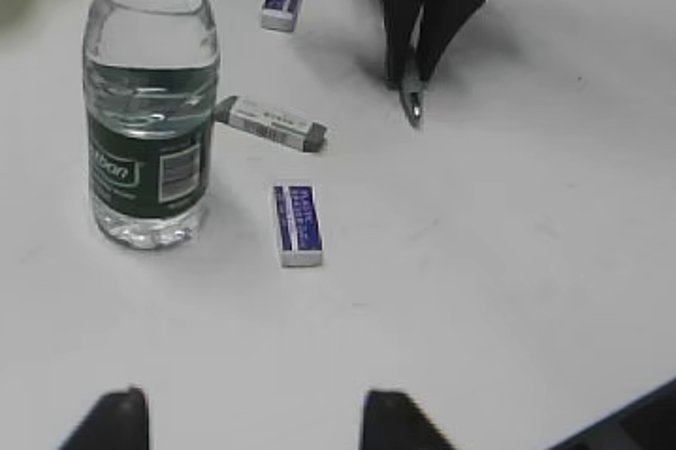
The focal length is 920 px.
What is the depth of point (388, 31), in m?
0.516
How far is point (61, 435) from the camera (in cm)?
38.0
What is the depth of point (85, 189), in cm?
47.3
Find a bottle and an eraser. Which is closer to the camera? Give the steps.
Bottle: at (149, 53), depth ≈ 36.6 cm
Eraser: at (300, 243), depth ≈ 44.6 cm
Compare the depths: 36.6 < 44.6
Closer to the camera: bottle
